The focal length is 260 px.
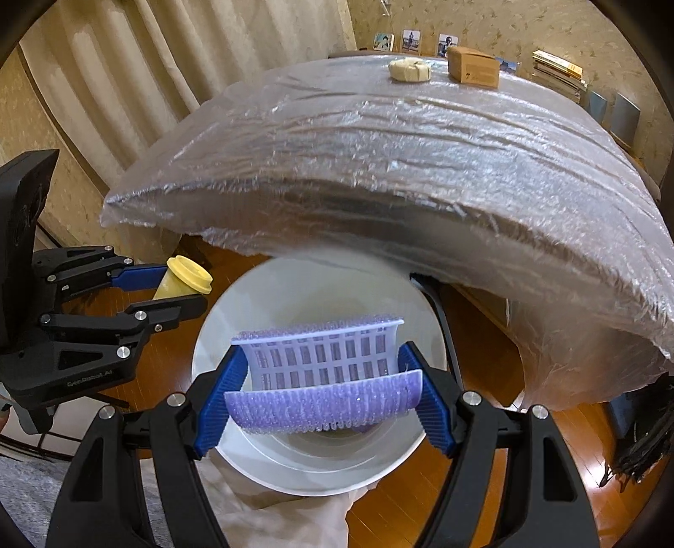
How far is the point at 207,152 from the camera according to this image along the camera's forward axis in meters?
0.191

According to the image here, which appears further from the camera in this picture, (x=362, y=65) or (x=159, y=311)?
(x=362, y=65)

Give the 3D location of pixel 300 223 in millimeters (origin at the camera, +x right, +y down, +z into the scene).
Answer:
(-15, -39, 162)

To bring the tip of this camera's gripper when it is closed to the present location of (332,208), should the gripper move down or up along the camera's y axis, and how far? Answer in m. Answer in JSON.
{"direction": "up", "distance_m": 0.081}

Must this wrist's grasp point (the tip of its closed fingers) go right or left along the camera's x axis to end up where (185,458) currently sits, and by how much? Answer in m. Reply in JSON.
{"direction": "left", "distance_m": 0.036}

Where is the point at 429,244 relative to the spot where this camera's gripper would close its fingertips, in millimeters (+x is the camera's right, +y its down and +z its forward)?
(56, -58, 3)

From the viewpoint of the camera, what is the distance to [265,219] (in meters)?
0.170

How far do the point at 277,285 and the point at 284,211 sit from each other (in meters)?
0.188

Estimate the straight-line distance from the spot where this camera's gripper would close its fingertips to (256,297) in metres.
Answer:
0.226

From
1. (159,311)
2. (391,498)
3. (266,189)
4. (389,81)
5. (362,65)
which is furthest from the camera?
(391,498)

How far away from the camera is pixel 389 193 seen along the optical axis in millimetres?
128

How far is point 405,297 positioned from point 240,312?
0.204 meters

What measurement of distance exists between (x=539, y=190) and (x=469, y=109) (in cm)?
11.3

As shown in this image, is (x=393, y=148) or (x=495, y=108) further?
(x=495, y=108)

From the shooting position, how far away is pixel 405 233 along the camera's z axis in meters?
0.136

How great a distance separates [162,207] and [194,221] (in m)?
0.044

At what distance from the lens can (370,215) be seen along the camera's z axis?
140 mm

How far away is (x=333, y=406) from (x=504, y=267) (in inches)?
4.32

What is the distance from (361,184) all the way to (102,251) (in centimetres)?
18.0

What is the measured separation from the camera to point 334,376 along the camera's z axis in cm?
10.1

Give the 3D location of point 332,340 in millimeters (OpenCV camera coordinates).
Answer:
(3, 21, 97)

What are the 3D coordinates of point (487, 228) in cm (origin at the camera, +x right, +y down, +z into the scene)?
(8.2, -2.8, 11.0)

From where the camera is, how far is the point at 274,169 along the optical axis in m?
0.151

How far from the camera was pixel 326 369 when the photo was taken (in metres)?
0.100

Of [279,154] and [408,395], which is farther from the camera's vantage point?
[279,154]

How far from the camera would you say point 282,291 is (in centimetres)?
34.9

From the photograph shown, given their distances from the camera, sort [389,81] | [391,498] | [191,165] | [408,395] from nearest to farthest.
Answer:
1. [408,395]
2. [191,165]
3. [389,81]
4. [391,498]
